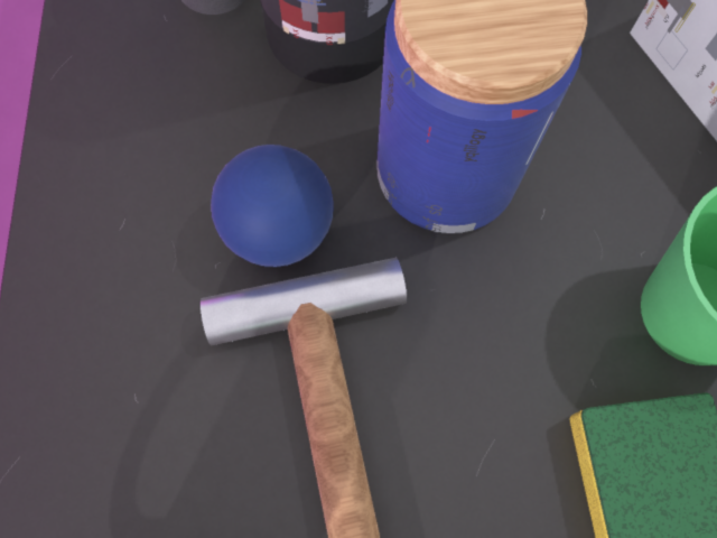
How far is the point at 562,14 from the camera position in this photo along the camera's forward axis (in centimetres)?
28.0

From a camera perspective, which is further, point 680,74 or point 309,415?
point 680,74

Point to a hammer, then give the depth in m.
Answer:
(318, 369), 0.355 m

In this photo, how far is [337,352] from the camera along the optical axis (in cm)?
36.6

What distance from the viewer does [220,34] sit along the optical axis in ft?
1.493

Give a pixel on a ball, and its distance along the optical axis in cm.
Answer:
[271, 205], 34.4 cm

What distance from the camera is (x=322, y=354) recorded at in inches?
14.07

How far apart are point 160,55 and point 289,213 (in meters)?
0.179

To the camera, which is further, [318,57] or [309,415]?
[318,57]

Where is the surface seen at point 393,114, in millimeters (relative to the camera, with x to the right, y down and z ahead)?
(17, -73, 324)

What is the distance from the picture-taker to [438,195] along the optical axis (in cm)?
35.8

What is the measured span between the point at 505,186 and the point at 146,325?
214 mm

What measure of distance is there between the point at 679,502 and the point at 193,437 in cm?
25.1

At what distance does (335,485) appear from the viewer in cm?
33.6

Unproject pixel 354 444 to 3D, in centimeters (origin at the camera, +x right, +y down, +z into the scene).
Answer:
(-0.2, 8.9, 34.7)

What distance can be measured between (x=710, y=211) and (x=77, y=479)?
0.356m

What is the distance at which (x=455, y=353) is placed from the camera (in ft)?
1.259

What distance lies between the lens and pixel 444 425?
37.0 centimetres
